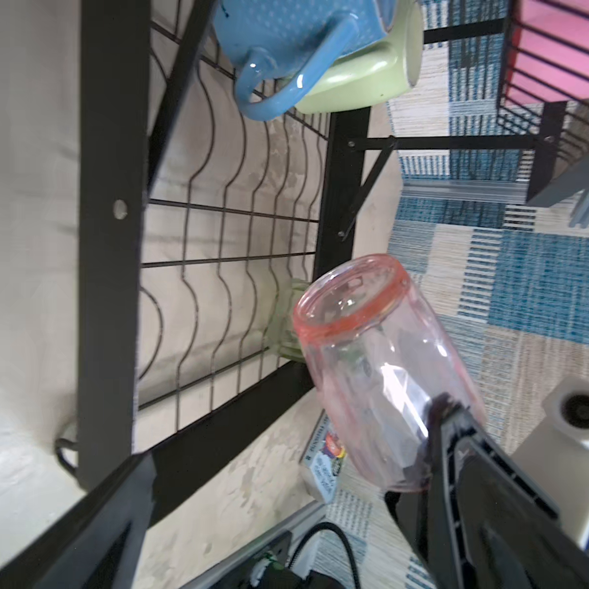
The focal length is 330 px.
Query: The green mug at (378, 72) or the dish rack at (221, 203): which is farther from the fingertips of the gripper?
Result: The green mug
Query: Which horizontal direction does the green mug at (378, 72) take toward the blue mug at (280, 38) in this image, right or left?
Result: Left
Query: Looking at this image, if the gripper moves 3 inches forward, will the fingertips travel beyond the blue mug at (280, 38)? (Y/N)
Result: N
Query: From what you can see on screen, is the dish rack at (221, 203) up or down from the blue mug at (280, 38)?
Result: Down
